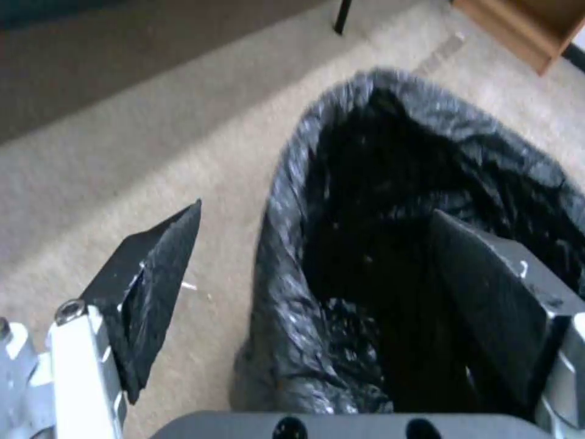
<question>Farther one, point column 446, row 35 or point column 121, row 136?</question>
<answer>point column 446, row 35</answer>
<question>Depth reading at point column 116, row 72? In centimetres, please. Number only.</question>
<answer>53.2</answer>
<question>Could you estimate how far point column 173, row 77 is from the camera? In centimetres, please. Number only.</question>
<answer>56.5</answer>
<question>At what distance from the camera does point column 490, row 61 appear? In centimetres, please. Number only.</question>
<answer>106.0</answer>
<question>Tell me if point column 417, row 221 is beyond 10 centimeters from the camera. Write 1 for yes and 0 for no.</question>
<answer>1</answer>
